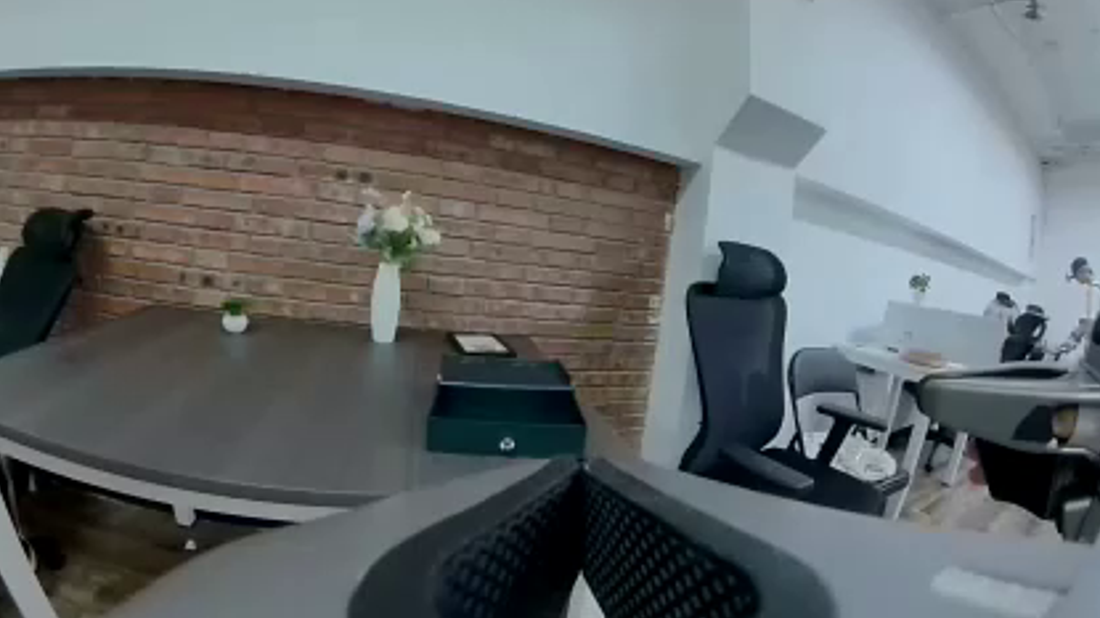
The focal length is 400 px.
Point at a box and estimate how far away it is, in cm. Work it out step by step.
Pixel: (502, 407)
Edges: (434, 404), (580, 411)
Size in pixels = √((580 − 434)² + (411 − 404)²) = 146 px
Physical size ≈ 25.5 cm
Depth = focal length × physical size / size in pixels = 400 × 25.5 / 146 = 69.9 cm
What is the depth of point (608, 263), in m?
1.388
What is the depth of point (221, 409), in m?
0.498
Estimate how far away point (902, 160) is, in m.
1.774
